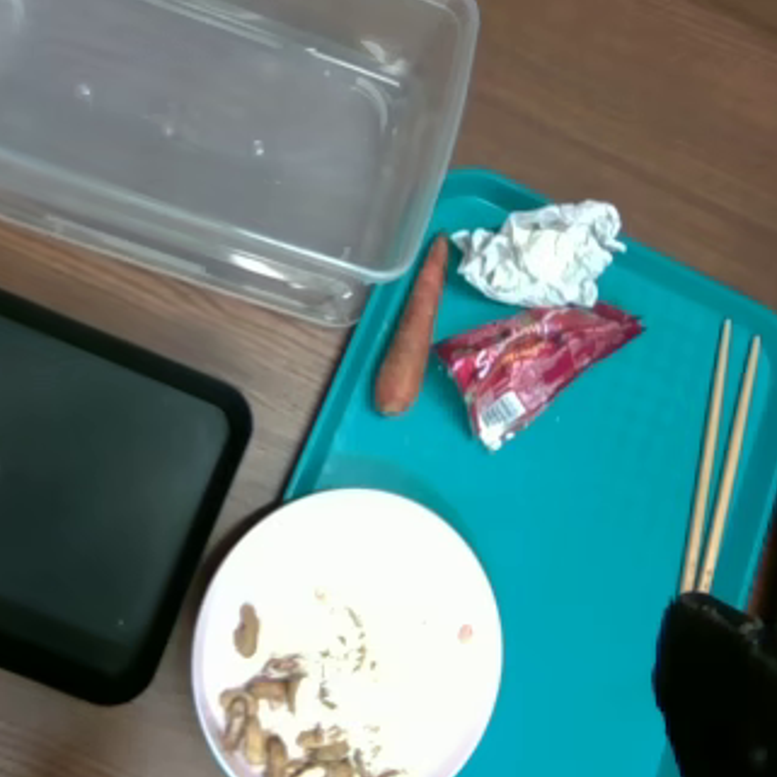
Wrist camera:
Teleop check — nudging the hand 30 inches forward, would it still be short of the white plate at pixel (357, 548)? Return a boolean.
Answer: false
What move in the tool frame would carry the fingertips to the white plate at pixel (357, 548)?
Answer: 1.7 inches to the right, then 9.8 inches down, then 12.0 inches forward
